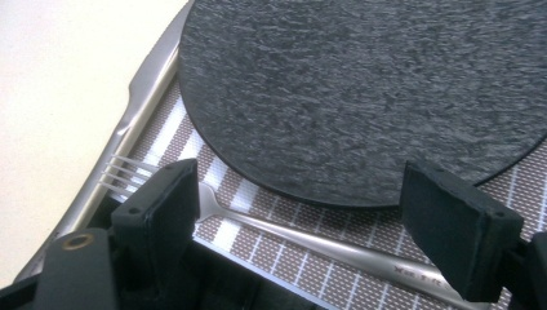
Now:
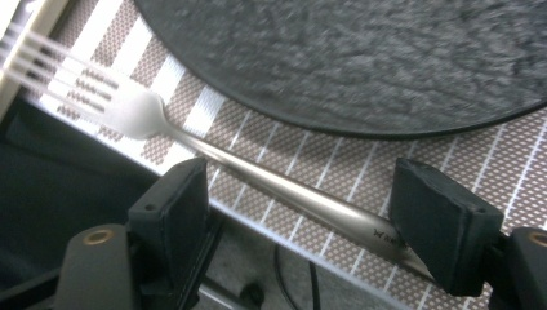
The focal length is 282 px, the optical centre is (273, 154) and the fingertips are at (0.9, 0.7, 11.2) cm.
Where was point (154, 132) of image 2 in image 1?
[208, 214]
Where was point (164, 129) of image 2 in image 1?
[217, 212]
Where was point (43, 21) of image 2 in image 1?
[127, 143]
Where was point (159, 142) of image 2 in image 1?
[212, 222]
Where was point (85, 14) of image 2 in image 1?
[155, 134]
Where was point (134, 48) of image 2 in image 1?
[190, 154]
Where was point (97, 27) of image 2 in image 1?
[162, 142]
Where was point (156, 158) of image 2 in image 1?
[211, 234]
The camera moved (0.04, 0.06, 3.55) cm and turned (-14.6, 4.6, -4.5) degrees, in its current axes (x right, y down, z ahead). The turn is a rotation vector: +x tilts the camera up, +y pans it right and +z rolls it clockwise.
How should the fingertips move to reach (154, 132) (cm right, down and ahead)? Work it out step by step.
Match in image 1: (208, 214)
Lens distortion: small
With the camera's turn undone = (208, 214) rotated by (14.6, -4.6, 4.5) degrees = (183, 136)
Parallax in x = 183 − 154 = 29 px
Pixels from centre = 183 − 273 = -90 px
Depth = (focal length × move right − pixels from centre × move ahead) / parallax = (282 × 0.04 − (-90) × 3.55) / 29 = (11.28 − (-319.5)) / 29 = 330.78 / 29 = 11.4 cm
Right of the camera = (x − centre x) × depth / focal length = (154 − 273) × 11.4 / 282 = -4.8 cm
Down from the camera = (y − centre y) × depth / focal length = (132 − 154) × 11.4 / 282 = -0.9 cm
Offset = (right, down, depth) − fingertips = (-4.8, -0.9, 11.4) − (0.9, 0.7, 11.2) = (-5.7, -1.6, 0.2) cm
If I closed now, would that point be between the fingertips? no
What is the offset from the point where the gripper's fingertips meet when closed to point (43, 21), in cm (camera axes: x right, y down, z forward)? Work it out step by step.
Match in image 1: (127, 143)
Lens distortion: small
With the camera's turn undone = (127, 143) rotated by (14.6, -4.6, 4.5) degrees = (93, 52)
Parallax in x = 93 − 43 = 50 px
Pixels from centre = 93 − 273 = -180 px
Depth = (focal length × move right − pixels from centre × move ahead) / parallax = (282 × 0.04 − (-180) × 3.55) / 50 = (11.28 − (-639)) / 50 = 650.28 / 50 = 13.0 cm
Right of the camera = (x − centre x) × depth / focal length = (43 − 273) × 13.0 / 282 = -10.6 cm
Down from the camera = (y − centre y) × depth / focal length = (21 − 154) × 13.0 / 282 = -6.1 cm
Offset = (right, down, depth) − fingertips = (-10.6, -6.1, 13.0) − (0.9, 0.7, 11.2) = (-11.5, -6.8, 1.8) cm
If I closed now, would that point be between the fingertips? no
